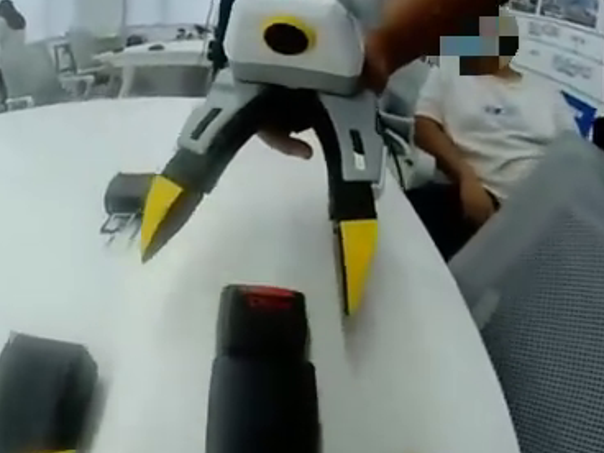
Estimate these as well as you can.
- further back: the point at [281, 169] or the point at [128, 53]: point at [128, 53]
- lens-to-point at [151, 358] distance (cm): 17.0
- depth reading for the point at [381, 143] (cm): 20.4
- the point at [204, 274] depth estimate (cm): 23.6
